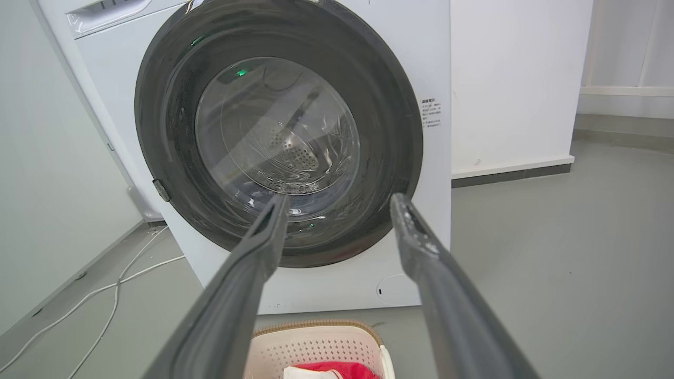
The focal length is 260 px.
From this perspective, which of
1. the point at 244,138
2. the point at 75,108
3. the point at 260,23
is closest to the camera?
the point at 260,23

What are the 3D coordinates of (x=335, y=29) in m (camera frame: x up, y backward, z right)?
(0.212, -0.345, 0.000)

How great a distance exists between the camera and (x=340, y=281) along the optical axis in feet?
2.114

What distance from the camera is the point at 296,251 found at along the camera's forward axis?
554mm

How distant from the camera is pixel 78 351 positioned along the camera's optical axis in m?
0.767

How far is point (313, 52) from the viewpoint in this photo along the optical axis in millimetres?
377

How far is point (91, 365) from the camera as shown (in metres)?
0.715

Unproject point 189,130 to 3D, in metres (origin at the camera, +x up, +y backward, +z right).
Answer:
(0.103, -0.474, -0.268)

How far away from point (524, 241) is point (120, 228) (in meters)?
1.730

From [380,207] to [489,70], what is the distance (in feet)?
2.616

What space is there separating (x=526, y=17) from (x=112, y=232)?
6.299ft

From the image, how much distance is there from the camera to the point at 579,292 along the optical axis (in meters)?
0.623

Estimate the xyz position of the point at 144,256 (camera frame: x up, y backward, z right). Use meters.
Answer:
(-0.335, -1.215, -0.911)

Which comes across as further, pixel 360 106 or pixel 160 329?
pixel 160 329

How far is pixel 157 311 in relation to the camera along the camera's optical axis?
0.872m

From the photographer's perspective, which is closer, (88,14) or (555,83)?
(88,14)

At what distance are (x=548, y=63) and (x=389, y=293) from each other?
0.976 meters

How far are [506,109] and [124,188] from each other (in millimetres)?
1788

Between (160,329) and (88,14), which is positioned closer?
(88,14)

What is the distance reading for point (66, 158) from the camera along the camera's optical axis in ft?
3.415

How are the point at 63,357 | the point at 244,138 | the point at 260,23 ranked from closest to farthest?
the point at 260,23 < the point at 244,138 < the point at 63,357

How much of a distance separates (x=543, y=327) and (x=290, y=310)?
62.2cm

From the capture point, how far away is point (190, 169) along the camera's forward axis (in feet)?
1.647
